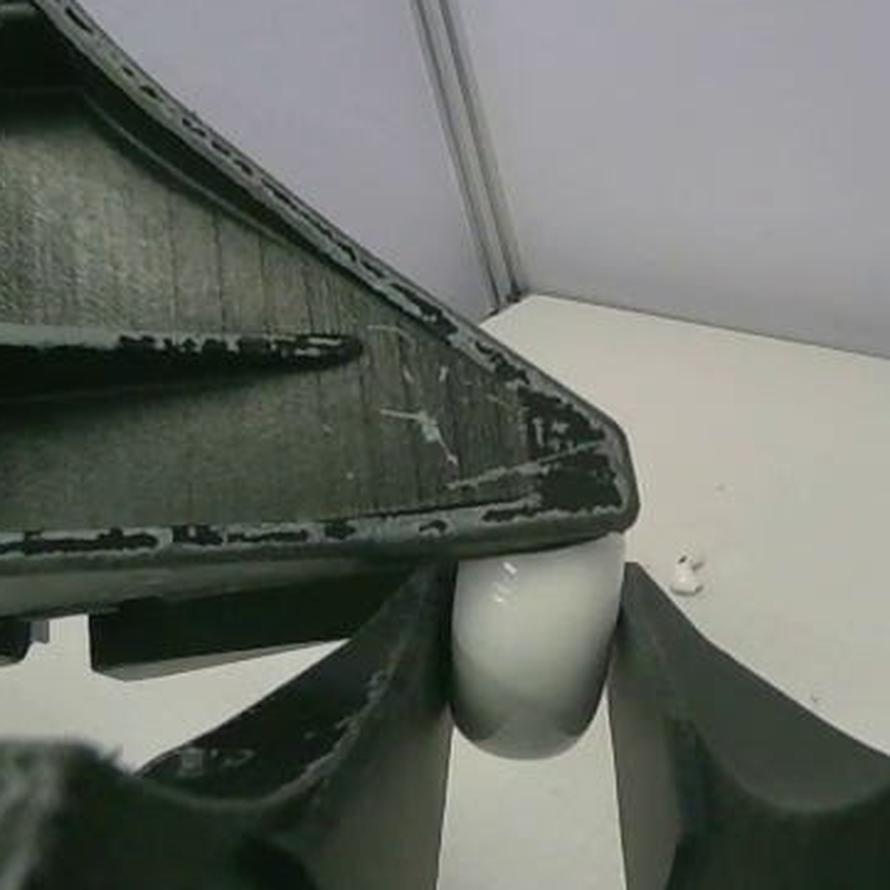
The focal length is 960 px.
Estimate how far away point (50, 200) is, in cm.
10.4
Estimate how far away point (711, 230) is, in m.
0.741
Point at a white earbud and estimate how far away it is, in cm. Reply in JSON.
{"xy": [533, 617], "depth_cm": 11.0}
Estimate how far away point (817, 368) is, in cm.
66.9
